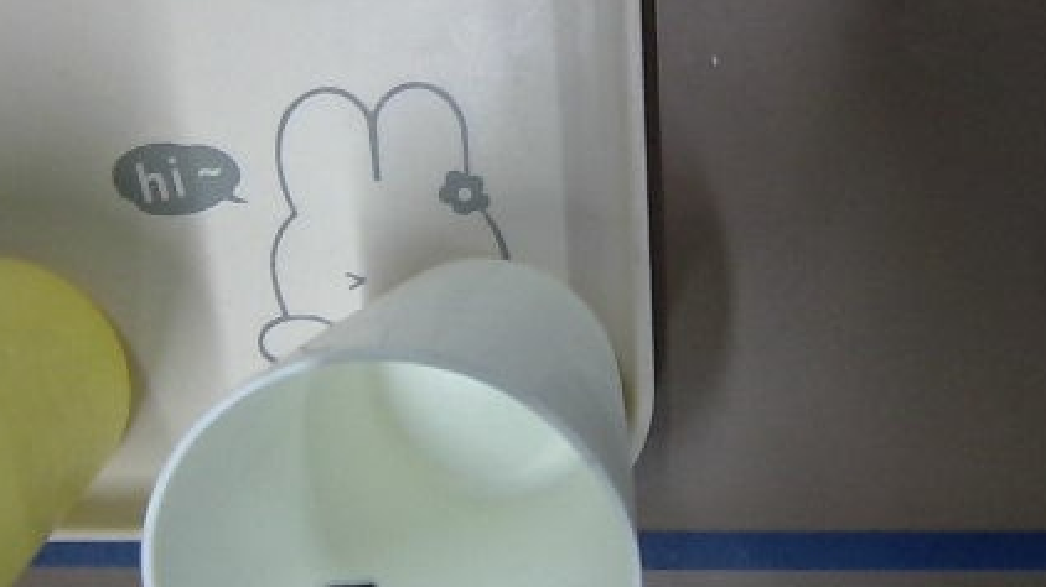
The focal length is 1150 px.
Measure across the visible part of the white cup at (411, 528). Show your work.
Physical size ≈ 7.6 cm
Edge pixels: (142, 554), (631, 507)
Size in the image = sqrt((631 - 142)^2 + (554 - 507)^2) = 491 px
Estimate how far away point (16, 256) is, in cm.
25.6
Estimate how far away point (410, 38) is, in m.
0.240
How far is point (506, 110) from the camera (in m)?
0.242
